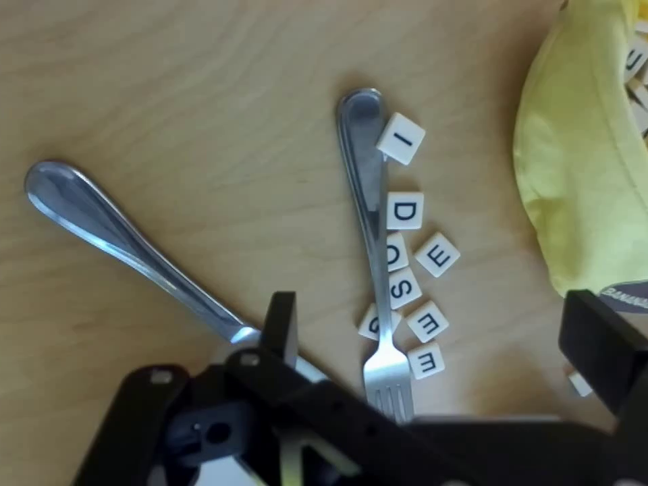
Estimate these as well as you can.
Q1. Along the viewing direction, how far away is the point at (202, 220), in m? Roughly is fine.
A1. 0.24 metres, roughly.

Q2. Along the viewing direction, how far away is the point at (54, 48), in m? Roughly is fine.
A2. 0.21 metres, roughly.

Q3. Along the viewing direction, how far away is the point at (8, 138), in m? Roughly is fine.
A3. 0.22 metres, roughly.

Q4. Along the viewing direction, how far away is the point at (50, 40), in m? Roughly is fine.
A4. 0.21 metres, roughly.

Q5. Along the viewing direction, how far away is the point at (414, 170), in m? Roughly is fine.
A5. 0.24 metres, roughly.

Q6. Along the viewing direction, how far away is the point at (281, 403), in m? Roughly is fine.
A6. 0.09 metres, roughly.

